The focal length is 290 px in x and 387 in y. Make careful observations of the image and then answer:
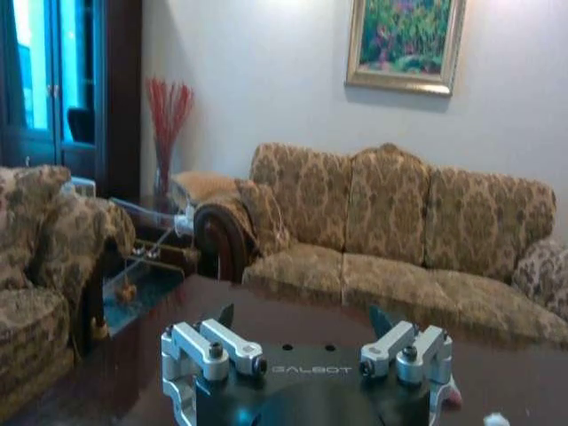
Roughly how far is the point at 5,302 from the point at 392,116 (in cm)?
224.4

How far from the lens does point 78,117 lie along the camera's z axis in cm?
222.4

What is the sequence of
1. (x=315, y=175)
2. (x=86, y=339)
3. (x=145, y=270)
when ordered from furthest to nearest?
(x=315, y=175) > (x=145, y=270) > (x=86, y=339)

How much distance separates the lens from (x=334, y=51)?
7.229 feet

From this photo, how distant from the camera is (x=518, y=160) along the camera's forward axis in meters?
2.042

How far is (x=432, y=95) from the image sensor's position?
6.938 feet

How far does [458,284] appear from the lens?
1.600 meters

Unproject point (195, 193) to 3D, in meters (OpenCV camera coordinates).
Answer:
(-0.612, -0.103, 1.880)

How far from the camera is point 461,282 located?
5.375 ft

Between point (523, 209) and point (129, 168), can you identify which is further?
point (129, 168)

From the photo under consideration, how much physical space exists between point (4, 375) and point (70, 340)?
0.250 metres

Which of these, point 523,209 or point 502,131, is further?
point 502,131

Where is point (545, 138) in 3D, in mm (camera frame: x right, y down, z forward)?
(1787, -396, 2003)

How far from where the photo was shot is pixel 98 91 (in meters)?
2.133

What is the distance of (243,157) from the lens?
7.854ft

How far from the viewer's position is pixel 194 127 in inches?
96.43

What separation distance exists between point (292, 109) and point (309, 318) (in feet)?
5.358

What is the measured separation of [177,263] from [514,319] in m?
1.708

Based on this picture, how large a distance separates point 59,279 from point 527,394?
1.480 metres

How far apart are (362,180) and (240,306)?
131.1 centimetres

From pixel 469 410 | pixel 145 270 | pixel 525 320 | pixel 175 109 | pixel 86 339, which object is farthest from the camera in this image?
pixel 175 109

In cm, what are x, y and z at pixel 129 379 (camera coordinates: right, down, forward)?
(-32.4, 25.0, 57.5)
